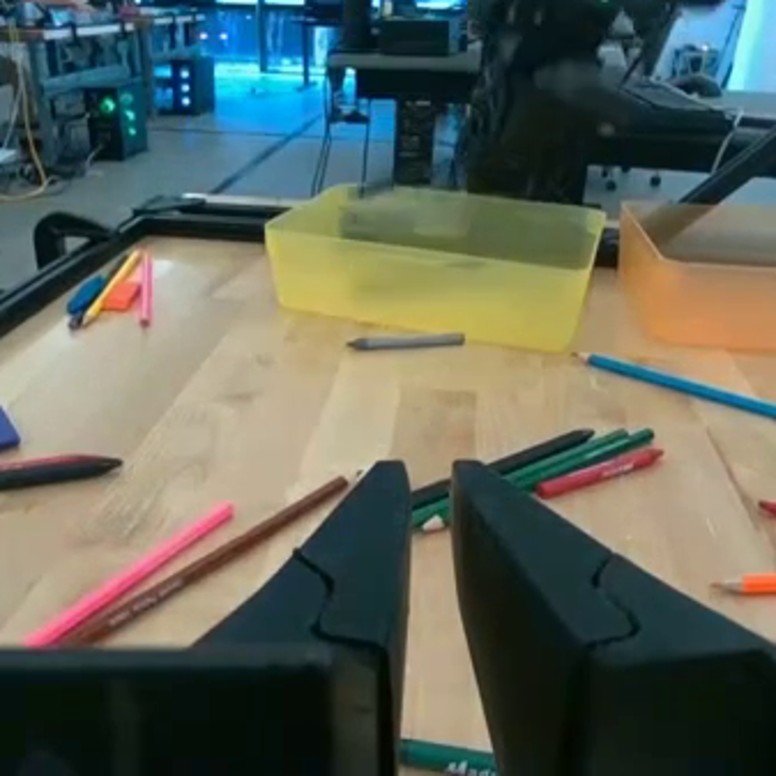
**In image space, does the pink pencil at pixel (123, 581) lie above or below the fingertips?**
Below.

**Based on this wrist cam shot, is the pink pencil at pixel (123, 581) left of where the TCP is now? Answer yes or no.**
Yes.

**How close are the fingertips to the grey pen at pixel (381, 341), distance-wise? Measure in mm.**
Approx. 437 millimetres.

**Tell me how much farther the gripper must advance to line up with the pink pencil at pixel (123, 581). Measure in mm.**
Approx. 173 millimetres.

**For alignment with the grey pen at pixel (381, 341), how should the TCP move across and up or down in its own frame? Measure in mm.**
2 millimetres right / 111 millimetres down.

